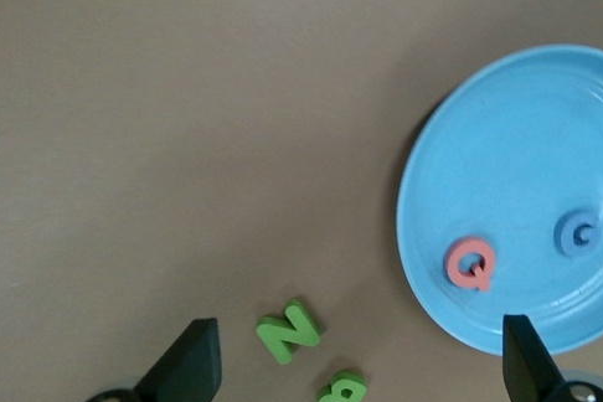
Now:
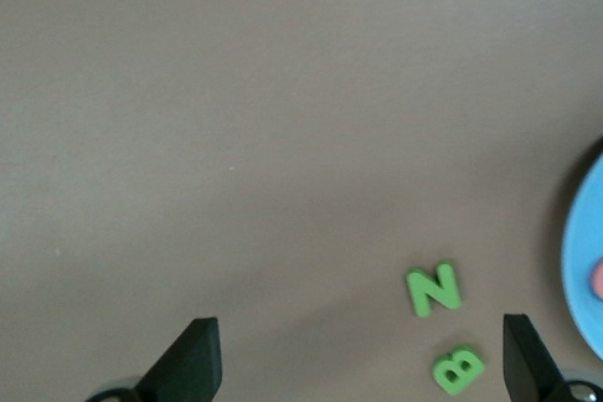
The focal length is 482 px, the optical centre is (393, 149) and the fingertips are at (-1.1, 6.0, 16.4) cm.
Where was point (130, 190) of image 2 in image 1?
out of view
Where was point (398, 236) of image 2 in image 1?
[235, 292]
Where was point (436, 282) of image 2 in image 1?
[288, 326]
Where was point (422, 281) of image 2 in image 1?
[273, 330]
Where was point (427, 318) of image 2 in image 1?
[291, 362]
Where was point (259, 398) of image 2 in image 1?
out of view
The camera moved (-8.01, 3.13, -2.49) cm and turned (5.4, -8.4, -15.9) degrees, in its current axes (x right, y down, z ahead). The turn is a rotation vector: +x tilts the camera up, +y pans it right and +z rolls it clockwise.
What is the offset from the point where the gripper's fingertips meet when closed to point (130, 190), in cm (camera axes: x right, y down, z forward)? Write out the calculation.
Same point in image 1: out of view, so can't triangulate
Estimated depth ≈ 30.7 cm
Right of the camera = (x − centre x) × depth / focal length = (130 − 393) × 30.7 / 482 = -16.8 cm
Down from the camera = (y − centre y) × depth / focal length = (190 − 149) × 30.7 / 482 = 2.6 cm
From the fingertips = (right, down, depth) − fingertips = (-16.8, 2.6, 30.7) − (-1.1, 6.0, 16.4) = (-15.7, -3.4, 14.3) cm
If I closed now, would that point be between the fingertips? no
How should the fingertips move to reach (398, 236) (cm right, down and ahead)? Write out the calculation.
Same point in image 1: (235, 292)
Lens distortion: small
With the camera's turn undone = (235, 292) rotated by (-5.4, 8.4, 15.9) degrees = (268, 296)
Parallax in x = 268 − 398 = -130 px
Pixels from centre = 268 − 393 = -125 px
Depth = (focal length × move right − pixels from centre × move ahead) / parallax = (482 × (-8.01) − (-125) × (-2.49)) / (-130) = (-3860.82 − 311.25) / (-130) = -4172.07 / (-130) = 32.1 cm
Right of the camera = (x − centre x) × depth / focal length = (398 − 393) × 32.1 / 482 = 0.3 cm
Down from the camera = (y − centre y) × depth / focal length = (236 − 149) × 32.1 / 482 = 5.8 cm
From the fingertips = (right, down, depth) − fingertips = (0.3, 5.8, 32.1) − (-1.1, 6.0, 16.4) = (1.4, -0.2, 15.7) cm
If I closed now, would that point be between the fingertips? no
